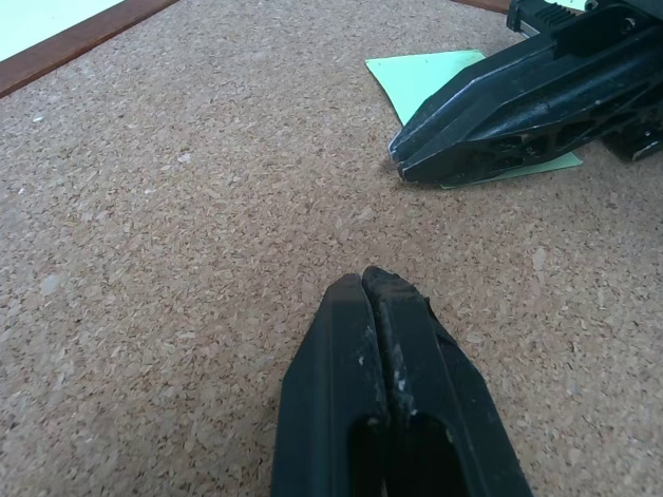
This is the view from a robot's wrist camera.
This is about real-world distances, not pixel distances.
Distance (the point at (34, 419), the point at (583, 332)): 13 cm.
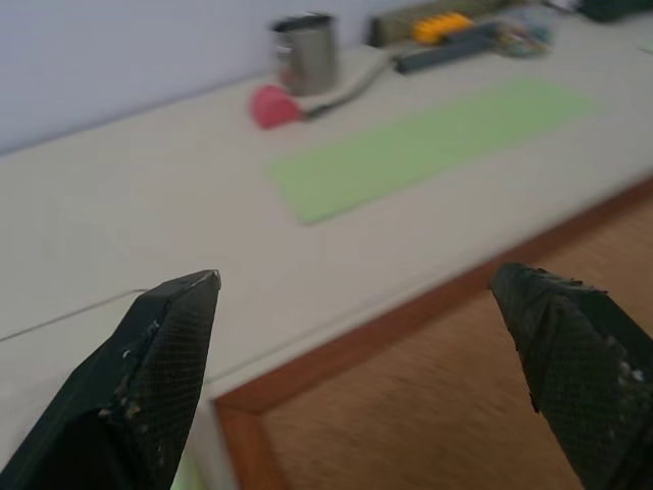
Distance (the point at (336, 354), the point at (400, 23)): 49 cm.
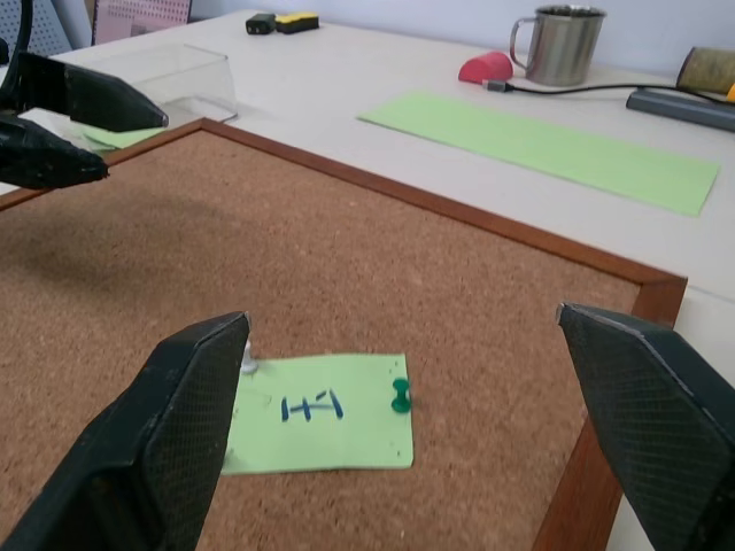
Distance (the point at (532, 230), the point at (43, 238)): 30 cm.
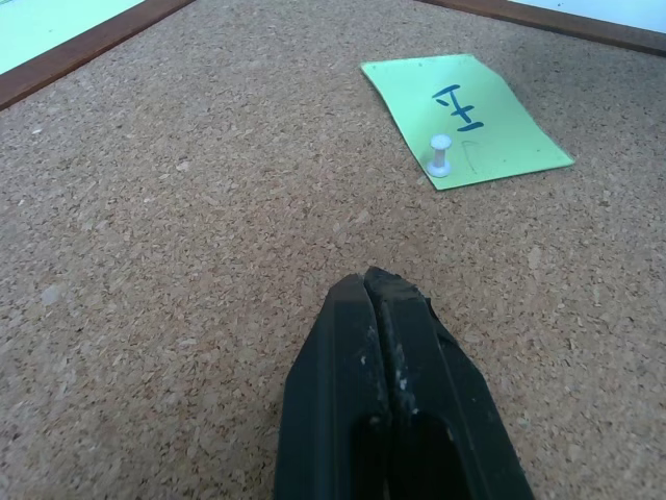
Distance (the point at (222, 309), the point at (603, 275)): 10 cm.
